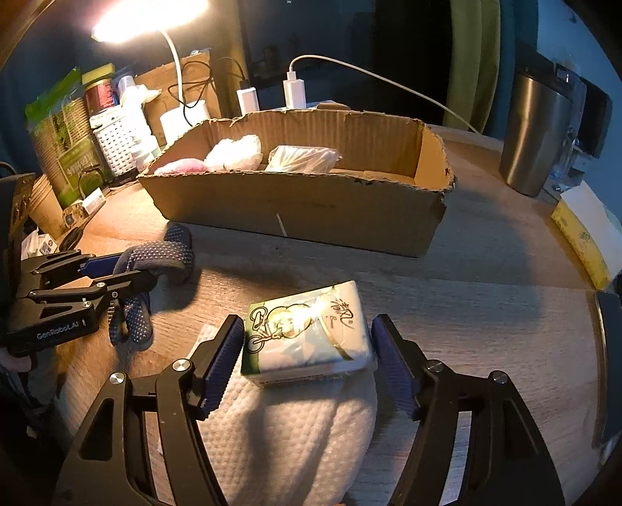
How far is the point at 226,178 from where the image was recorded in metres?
0.149

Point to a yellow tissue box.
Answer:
[587,234]

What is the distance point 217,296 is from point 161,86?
17.01 inches

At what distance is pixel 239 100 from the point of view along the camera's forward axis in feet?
0.983

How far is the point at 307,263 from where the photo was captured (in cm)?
17.9

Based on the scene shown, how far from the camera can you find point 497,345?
116mm

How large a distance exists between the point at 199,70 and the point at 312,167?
1.116 feet

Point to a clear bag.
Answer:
(303, 158)

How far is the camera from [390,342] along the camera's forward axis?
0.299 feet

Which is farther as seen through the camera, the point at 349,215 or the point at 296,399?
the point at 349,215

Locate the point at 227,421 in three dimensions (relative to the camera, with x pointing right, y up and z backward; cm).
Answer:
(-4.0, -8.2, -9.3)

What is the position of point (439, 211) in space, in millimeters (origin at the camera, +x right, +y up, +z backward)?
(79, 26, -126)

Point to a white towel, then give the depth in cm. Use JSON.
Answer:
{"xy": [296, 436], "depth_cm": 8.3}

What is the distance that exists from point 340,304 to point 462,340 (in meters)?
0.090

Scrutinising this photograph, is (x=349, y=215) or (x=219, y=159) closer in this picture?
(x=349, y=215)

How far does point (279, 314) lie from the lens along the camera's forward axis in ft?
0.392

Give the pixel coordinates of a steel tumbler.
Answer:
[540, 132]

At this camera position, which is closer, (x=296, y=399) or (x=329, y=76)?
(x=296, y=399)

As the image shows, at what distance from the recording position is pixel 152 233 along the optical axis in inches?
8.83

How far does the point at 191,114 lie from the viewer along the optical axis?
33.2 centimetres

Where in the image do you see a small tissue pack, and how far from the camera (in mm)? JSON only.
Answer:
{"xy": [307, 335], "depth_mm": 108}

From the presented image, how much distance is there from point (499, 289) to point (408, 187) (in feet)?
0.385
